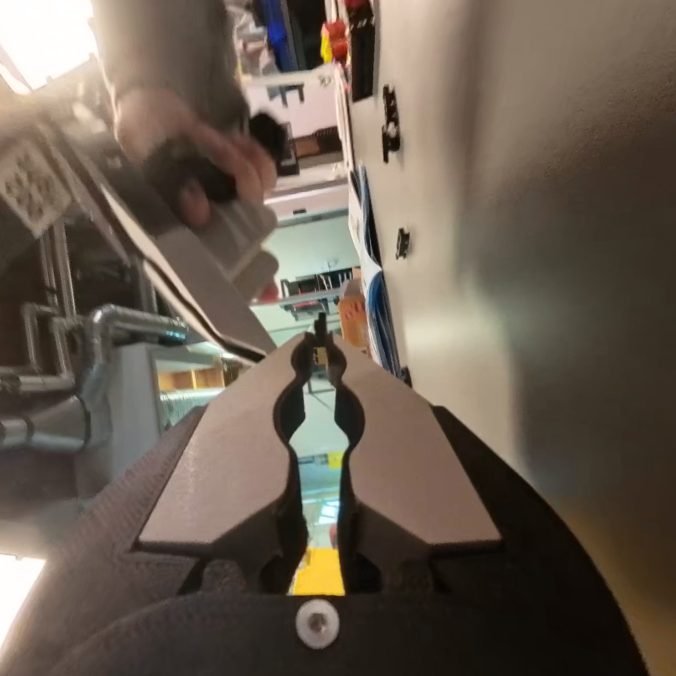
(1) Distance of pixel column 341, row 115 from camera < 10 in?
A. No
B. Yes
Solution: A.
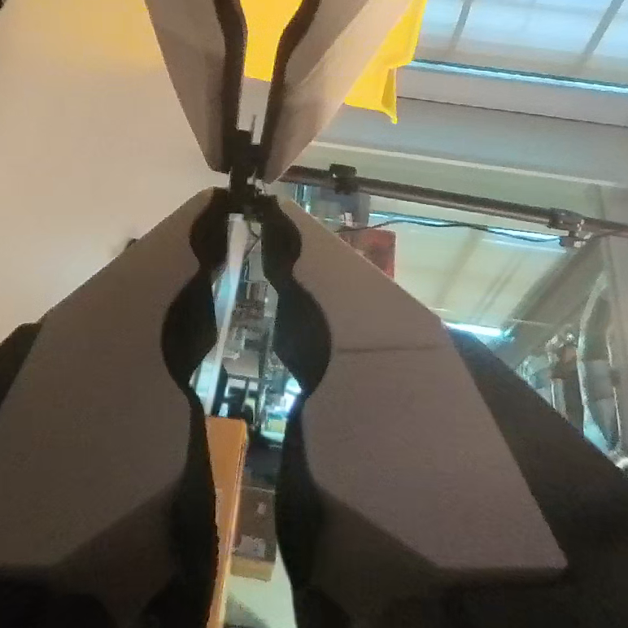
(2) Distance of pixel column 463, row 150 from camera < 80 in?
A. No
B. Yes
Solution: A.
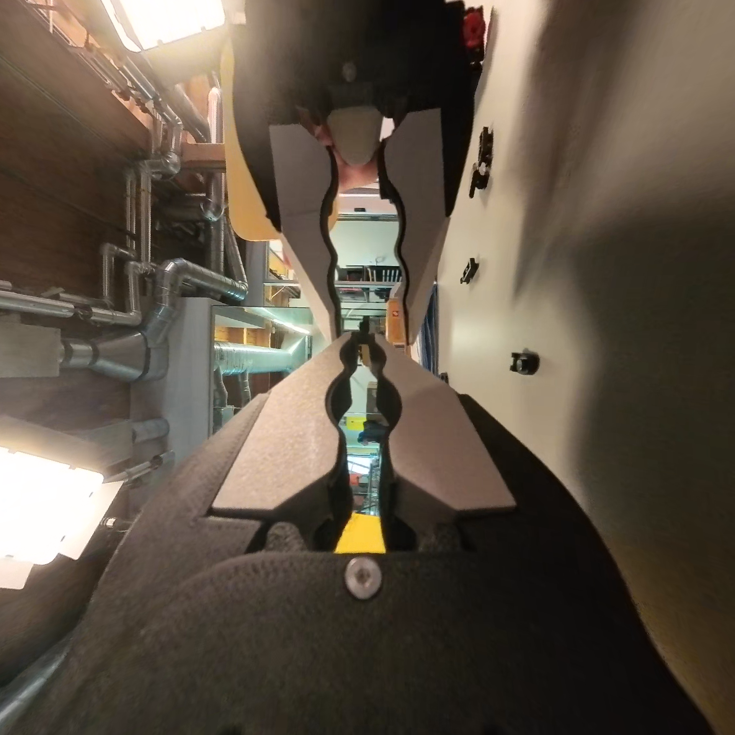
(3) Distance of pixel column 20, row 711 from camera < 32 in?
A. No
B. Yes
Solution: A.
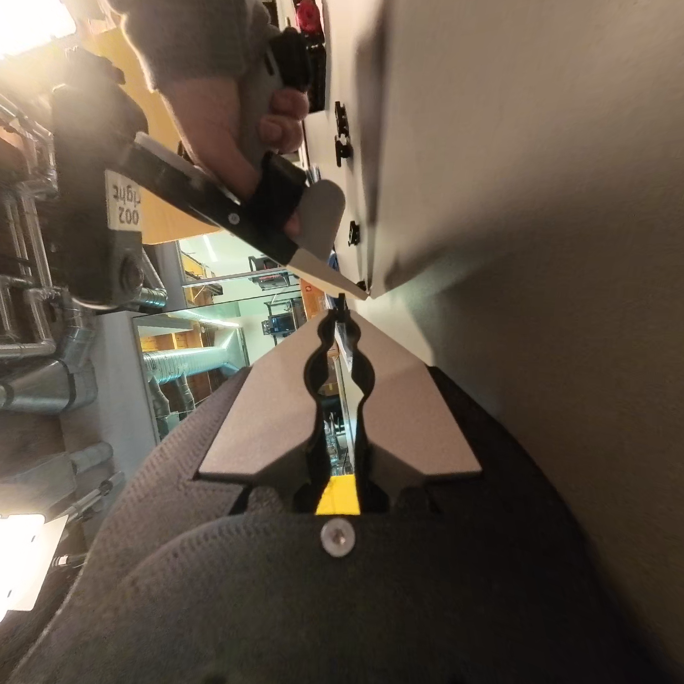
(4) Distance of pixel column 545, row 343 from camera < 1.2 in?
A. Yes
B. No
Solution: B.
